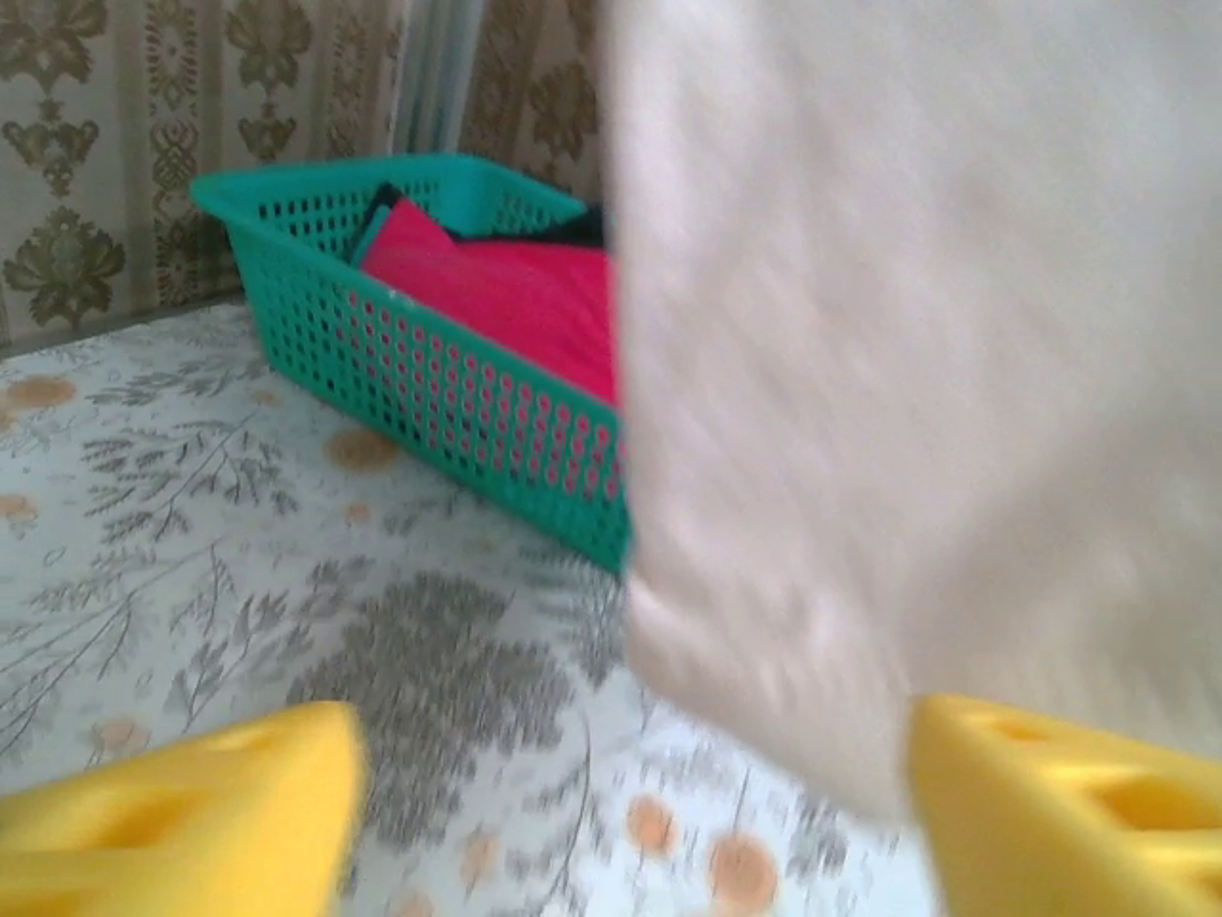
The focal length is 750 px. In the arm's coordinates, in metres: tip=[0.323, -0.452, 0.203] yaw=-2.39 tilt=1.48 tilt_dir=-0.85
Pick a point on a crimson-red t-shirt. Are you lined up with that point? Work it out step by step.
Crimson-red t-shirt: pixel (516, 285)
Going straight down, the gripper lands: below the picture
Gap right in the picture ≈ -0.045 m
Gap up in the picture ≈ 0.402 m
Picture right, in the arm's axes = (cos(yaw), sin(yaw)) = (cos(-2.39), sin(-2.39)) = (-0.731, -0.683)
Picture up, in the arm's axes = (-sin(yaw), cos(yaw)) = (0.683, -0.731)
Move = gap right × picture right + gap up × picture up = -0.045 × (-0.731, -0.683) + 0.402 × (0.683, -0.731) = (0.307, -0.263) m
New position = tip + move = (0.323, -0.452) + (0.307, -0.263) = (0.630, -0.715) m
Distance to move = √(0.307² + (-0.263)²) = 0.404 m
Lined up (within 0.02 m)? 0.404 ≥ 0.02, so no
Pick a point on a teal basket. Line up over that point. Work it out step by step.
Teal basket: pixel (440, 392)
Going straight down, the gripper lands: below the picture
Gap right in the picture ≈ -0.066 m
Gap up in the picture ≈ 0.279 m
Picture right, in the arm's axes = (cos(yaw), sin(yaw)) = (cos(-2.39), sin(-2.39)) = (-0.731, -0.683)
Picture up, in the arm's axes = (-sin(yaw), cos(yaw)) = (0.683, -0.731)
Move = gap right × picture right + gap up × picture up = -0.066 × (-0.731, -0.683) + 0.279 × (0.683, -0.731) = (0.239, -0.159) m
New position = tip + move = (0.323, -0.452) + (0.239, -0.159) = (0.562, -0.611) m
Distance to move = √(0.239² + (-0.159)²) = 0.287 m
Lined up to begin with (within 0.02 m)? 0.287 ≥ 0.02, so no
